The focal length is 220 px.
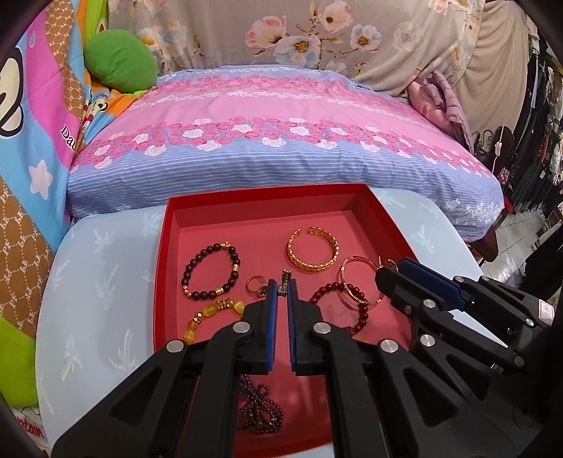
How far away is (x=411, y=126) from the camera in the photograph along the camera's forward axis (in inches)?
23.06

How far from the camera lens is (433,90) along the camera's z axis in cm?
67.4

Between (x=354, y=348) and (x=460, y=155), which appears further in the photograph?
(x=460, y=155)

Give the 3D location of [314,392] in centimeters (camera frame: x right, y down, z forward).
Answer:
(2.8, 13.8, 14.3)

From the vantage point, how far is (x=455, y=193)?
0.40 m

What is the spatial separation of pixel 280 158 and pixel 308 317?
26.7cm

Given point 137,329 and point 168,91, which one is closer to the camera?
point 137,329

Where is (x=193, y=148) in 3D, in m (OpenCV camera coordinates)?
(-0.135, -0.124, 0.299)

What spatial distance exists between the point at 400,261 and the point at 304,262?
4.09 inches

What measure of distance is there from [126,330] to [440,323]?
24.5 centimetres

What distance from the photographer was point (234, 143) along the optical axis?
12.61 inches

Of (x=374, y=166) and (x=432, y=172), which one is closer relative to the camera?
(x=374, y=166)

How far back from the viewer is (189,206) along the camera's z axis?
22.4 centimetres

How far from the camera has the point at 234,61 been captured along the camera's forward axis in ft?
2.47

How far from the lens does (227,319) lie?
0.594 ft

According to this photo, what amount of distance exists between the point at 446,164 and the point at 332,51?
780mm

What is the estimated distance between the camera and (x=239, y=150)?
305 mm
